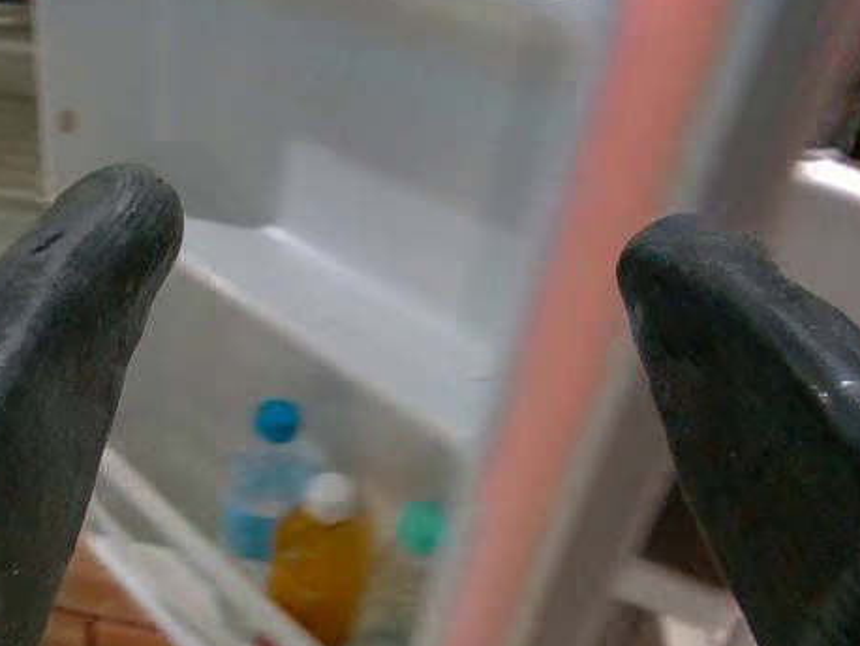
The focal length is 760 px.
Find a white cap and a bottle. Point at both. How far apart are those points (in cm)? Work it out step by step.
White cap: at (329, 498), depth ≈ 46.6 cm
Bottle: at (325, 539), depth ≈ 46.8 cm
Difference in the image plane ≈ 2.6 cm
Depth difference = 46.8 − 46.6 = 0.2 cm
Total distance = √(difference in the image plane² + depth difference²) = √(2.6² + 0.2²) = 2.6 cm
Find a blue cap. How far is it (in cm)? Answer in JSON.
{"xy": [275, 423], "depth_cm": 48.7}
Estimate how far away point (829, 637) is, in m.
0.065
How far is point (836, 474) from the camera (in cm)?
6.2
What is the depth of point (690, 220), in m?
0.094
